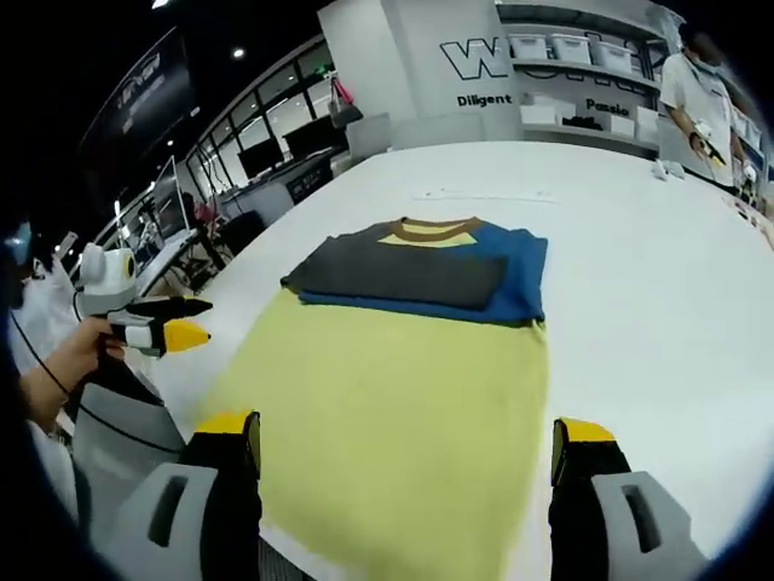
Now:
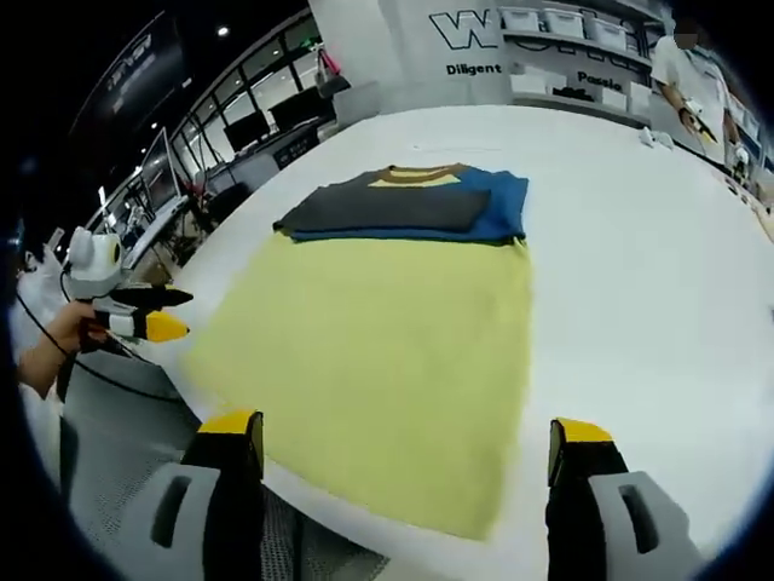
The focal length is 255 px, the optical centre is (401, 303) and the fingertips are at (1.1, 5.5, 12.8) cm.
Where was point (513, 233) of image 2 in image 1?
[532, 315]
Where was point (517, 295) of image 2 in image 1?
[532, 392]
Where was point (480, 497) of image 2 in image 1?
[483, 566]
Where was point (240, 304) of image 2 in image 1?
[247, 366]
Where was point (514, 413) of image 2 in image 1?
[520, 508]
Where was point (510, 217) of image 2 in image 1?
[529, 292]
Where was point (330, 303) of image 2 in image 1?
[338, 385]
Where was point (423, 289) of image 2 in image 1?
[435, 380]
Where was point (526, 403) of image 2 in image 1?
[532, 496]
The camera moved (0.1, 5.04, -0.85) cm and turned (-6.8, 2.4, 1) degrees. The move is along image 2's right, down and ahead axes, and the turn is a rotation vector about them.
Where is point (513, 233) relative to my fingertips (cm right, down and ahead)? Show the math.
In image 1: (532, 315)
Lens distortion: too large to triangulate
Depth ≈ 22.3 cm
Right of the camera ≈ 10.8 cm
Down from the camera ≈ -6.8 cm
Offset = (right, down, depth) - fingertips = (10.8, -6.8, 22.3) - (1.1, 5.5, 12.8) = (9.7, -12.3, 9.5) cm
If I closed now, would that point be between the fingertips? no
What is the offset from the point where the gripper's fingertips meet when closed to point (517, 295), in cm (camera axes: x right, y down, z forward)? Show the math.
In image 1: (532, 392)
Lens distortion: too large to triangulate
Depth ≈ 19.0 cm
Right of the camera ≈ 9.2 cm
Down from the camera ≈ -0.6 cm
Offset = (right, down, depth) - fingertips = (9.2, -0.6, 19.0) - (1.1, 5.5, 12.8) = (8.1, -6.1, 6.2) cm
If I closed now, would that point be between the fingertips? no
